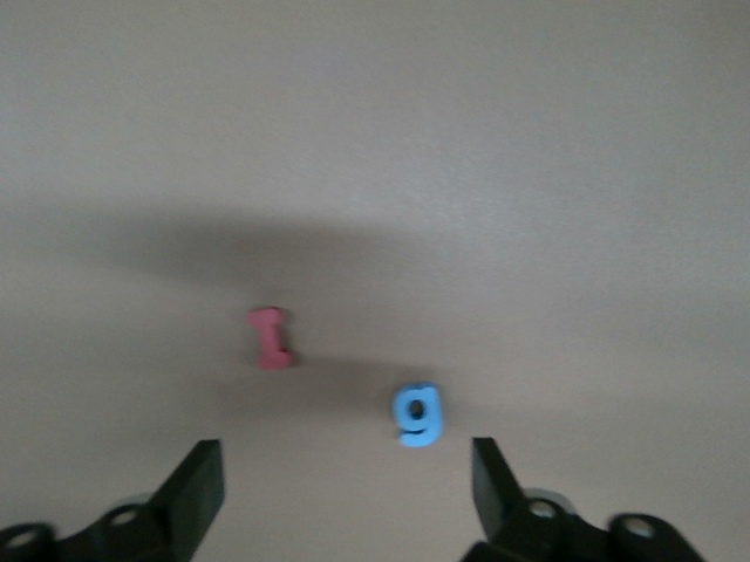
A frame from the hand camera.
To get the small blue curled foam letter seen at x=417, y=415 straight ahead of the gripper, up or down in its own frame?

In the gripper's own frame, pointing straight at the small blue curled foam letter seen at x=417, y=415 requires the gripper to move down.

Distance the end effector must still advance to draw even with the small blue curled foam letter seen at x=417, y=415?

Something like 3.2 inches.

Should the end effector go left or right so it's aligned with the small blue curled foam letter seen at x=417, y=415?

Right for the small blue curled foam letter seen at x=417, y=415.

